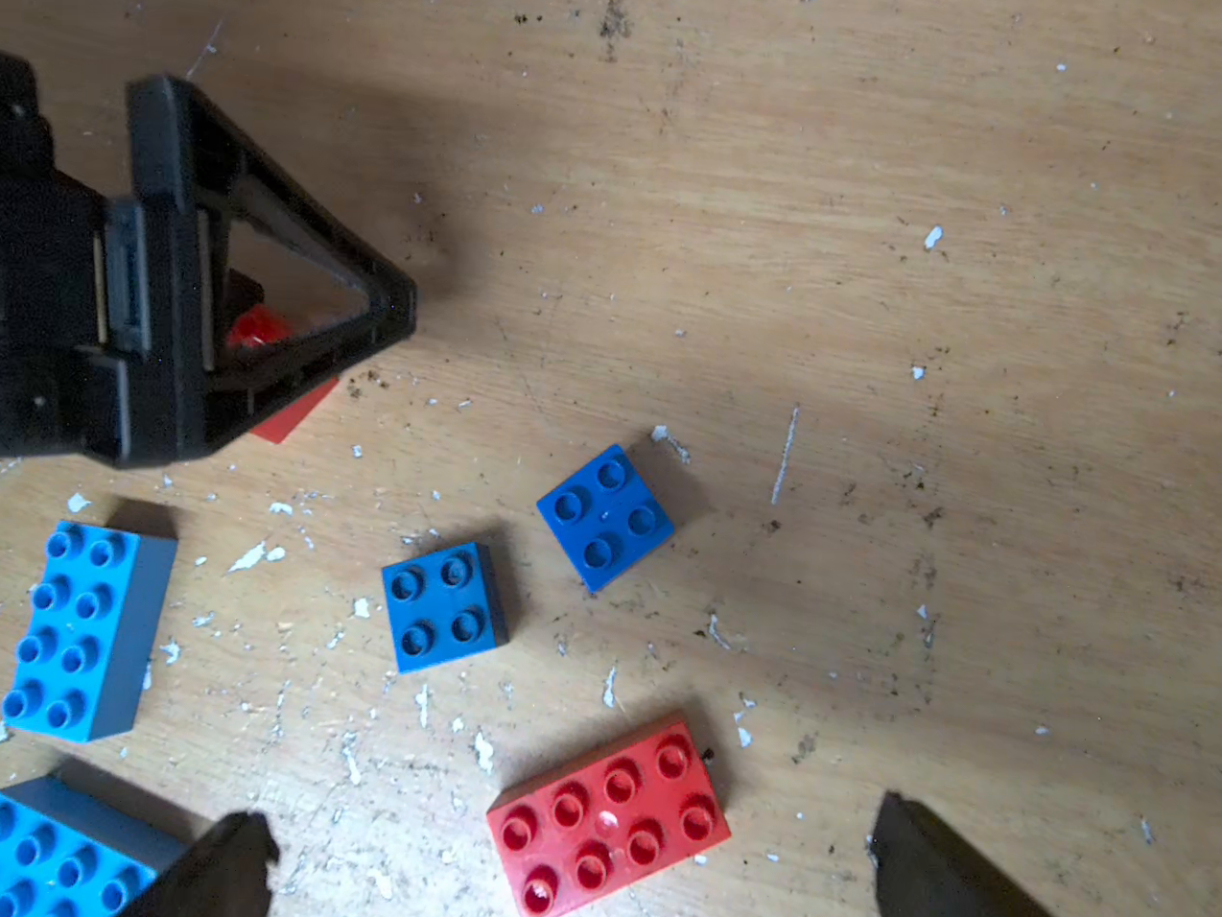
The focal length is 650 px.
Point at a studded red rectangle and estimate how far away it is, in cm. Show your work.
Location: (613, 818)
Opposite edges: (503, 866), (708, 775)
Apparent size = √((708 − 503)² + (866 − 775)²) = 224 px
Real size ≈ 6.2 cm
Distance = focal length × real size ÷ apparent size = 650 × 6.2 ÷ 224 = 18.0 cm
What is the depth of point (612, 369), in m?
0.22
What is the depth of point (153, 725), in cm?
22.1
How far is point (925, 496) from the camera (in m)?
0.20
